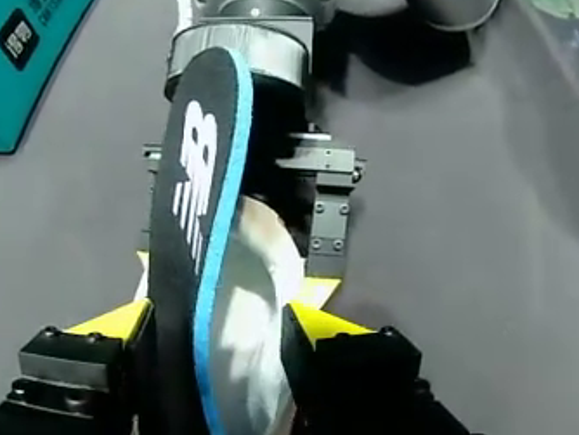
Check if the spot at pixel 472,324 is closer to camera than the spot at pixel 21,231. yes
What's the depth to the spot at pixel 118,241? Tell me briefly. Its depth is about 26.9 cm.
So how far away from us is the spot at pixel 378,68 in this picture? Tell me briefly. Maybe 32.0 cm.
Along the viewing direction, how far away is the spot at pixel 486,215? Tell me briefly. I'd say 26.2 cm.
